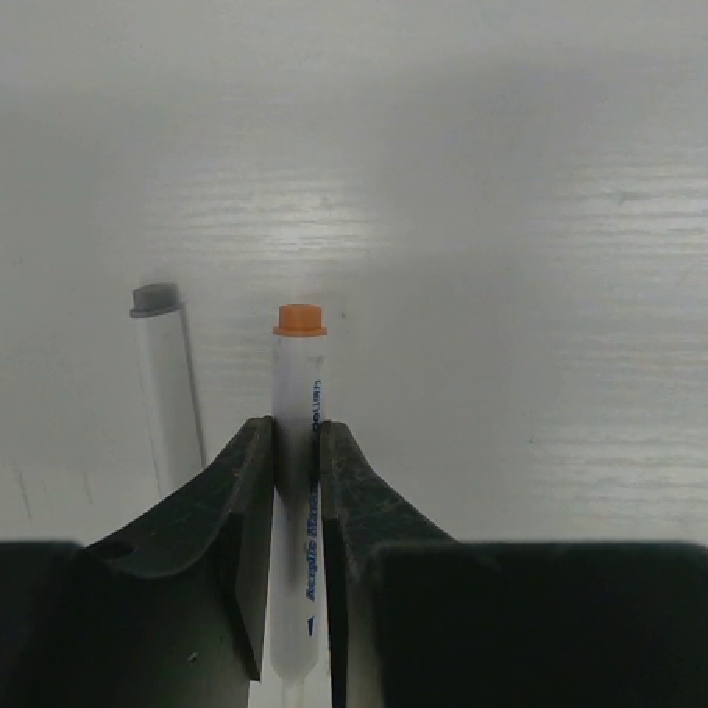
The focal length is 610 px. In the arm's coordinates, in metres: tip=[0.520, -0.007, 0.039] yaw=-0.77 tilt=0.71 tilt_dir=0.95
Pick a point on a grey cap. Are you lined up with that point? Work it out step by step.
Grey cap: pixel (153, 298)
Going straight down, the gripper lands at: (298, 429)
Offset right in the picture ≈ -0.040 m
Offset up in the picture ≈ 0.031 m
Picture right, in the arm's axes = (cos(yaw), sin(yaw)) = (cos(-0.77), sin(-0.77)) = (0.718, -0.696)
Picture up, in the arm's axes = (-sin(yaw), cos(yaw)) = (0.696, 0.718)
Move = offset right × picture right + offset up × picture up = -0.040 × (0.718, -0.696) + 0.031 × (0.696, 0.718) = (-0.007, 0.050) m
Goal = tip + move = (0.520, -0.007) + (-0.007, 0.050) = (0.513, 0.043) m
Length of the move = √((-0.007)² + 0.050²) = 0.050 m
Lined up (within 0.02 m)? 0.050 ≥ 0.02, so no
